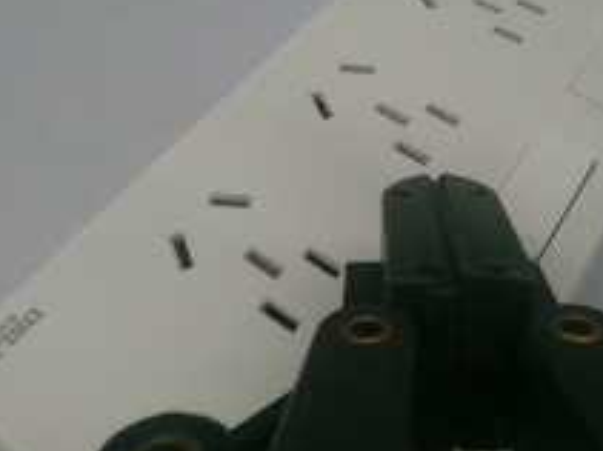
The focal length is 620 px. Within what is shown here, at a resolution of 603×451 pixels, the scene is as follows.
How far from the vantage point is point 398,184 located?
0.324 feet

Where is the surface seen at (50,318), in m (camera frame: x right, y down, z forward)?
(-0.044, 0.016, 0.116)

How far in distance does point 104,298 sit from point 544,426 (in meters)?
0.081

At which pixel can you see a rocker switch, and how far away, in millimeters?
[547, 178], 123 millimeters

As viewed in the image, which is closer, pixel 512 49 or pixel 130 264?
pixel 130 264

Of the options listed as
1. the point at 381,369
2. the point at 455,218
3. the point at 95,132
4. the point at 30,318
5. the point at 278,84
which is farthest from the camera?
the point at 95,132

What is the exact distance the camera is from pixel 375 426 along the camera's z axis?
5.7 cm

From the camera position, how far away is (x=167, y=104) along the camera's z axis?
0.569 feet

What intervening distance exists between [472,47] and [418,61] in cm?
1.4

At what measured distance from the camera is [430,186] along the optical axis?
9.5 centimetres

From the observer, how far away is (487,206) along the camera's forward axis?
0.087m

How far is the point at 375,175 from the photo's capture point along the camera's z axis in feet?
0.417

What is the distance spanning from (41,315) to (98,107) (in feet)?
0.251

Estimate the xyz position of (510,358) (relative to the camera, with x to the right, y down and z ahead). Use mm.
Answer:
(25, 16, 74)

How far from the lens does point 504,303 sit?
7.3 centimetres

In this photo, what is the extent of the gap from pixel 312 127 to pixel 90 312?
57 mm

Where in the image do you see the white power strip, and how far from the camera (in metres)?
(335,158), 0.130 metres

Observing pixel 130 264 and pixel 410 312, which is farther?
pixel 130 264

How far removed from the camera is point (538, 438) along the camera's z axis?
67 millimetres
